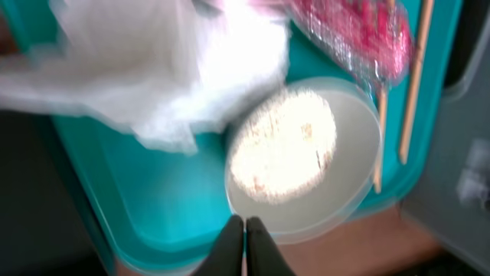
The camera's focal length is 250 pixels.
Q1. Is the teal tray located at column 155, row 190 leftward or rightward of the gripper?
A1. left

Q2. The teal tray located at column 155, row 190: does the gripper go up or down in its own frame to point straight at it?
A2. down

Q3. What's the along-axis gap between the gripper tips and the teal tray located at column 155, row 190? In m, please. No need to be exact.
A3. 0.09 metres

